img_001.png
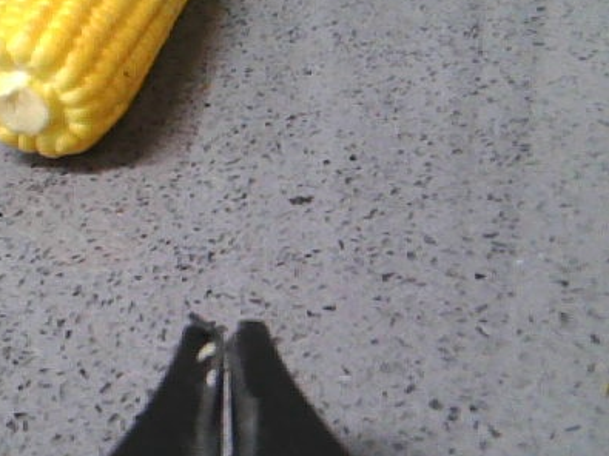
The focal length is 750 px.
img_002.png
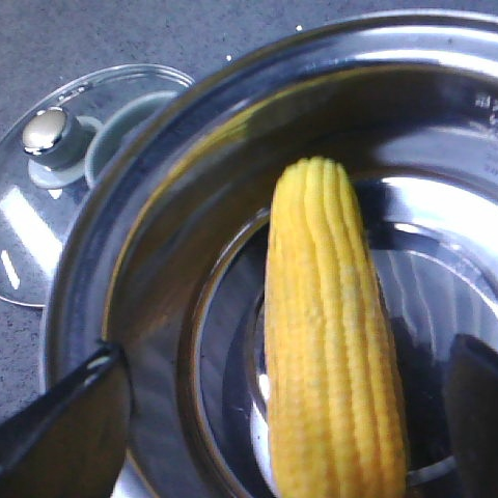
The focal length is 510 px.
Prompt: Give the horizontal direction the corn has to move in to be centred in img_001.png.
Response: right

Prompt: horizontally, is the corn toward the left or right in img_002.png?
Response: right

